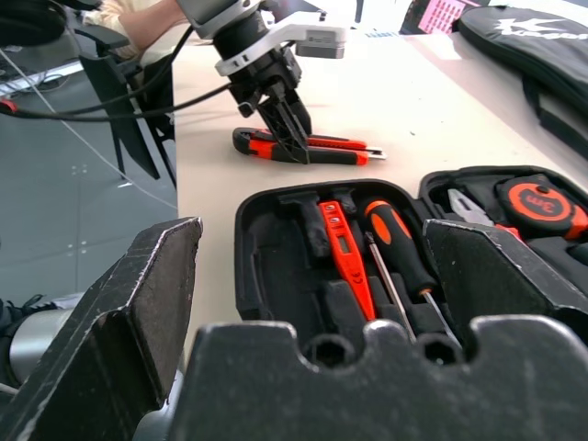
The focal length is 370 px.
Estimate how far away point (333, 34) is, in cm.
28.4
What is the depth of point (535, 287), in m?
0.061
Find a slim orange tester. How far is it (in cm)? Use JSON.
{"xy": [344, 253], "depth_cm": 25.7}
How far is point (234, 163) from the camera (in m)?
0.360
